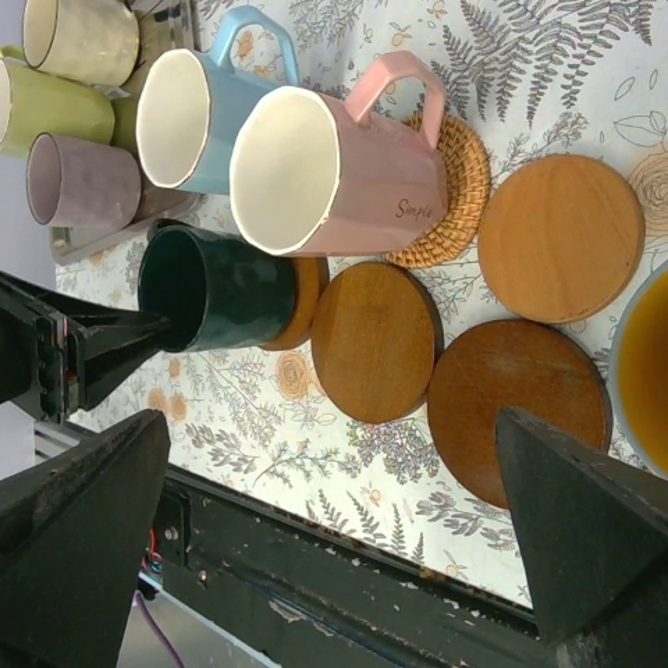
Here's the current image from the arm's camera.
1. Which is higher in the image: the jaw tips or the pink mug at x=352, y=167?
the pink mug at x=352, y=167
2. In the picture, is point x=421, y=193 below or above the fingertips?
above
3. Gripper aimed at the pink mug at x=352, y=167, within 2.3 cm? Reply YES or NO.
NO
